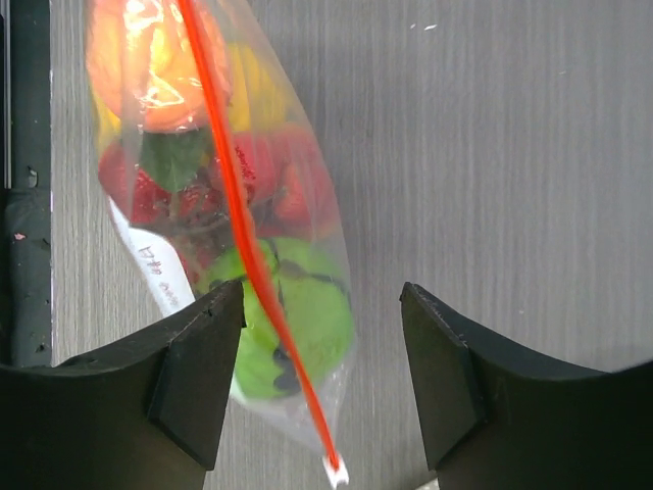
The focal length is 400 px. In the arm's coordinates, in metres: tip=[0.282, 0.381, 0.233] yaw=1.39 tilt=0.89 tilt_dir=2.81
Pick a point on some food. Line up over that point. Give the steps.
Food: pixel (168, 96)
Where the gripper would land: (281, 265)
Offset right in the picture ≈ -0.059 m
Offset up in the picture ≈ 0.080 m
Picture right, in the arm's axes = (cos(yaw), sin(yaw)) = (cos(1.39), sin(1.39)) = (0.180, 0.984)
Picture up, in the arm's axes = (-sin(yaw), cos(yaw)) = (-0.984, 0.180)
Move = offset right * picture right + offset up * picture up = -0.059 * (0.180, 0.984) + 0.080 * (-0.984, 0.180) = (-0.089, -0.044) m
Goal = tip + move = (0.282, 0.381) + (-0.089, -0.044) = (0.193, 0.337) m
Distance to move = sqrt((-0.089)^2 + (-0.044)^2) = 0.099 m
Lined up to begin with (within 0.02 m)? 0.099 >= 0.02, so no
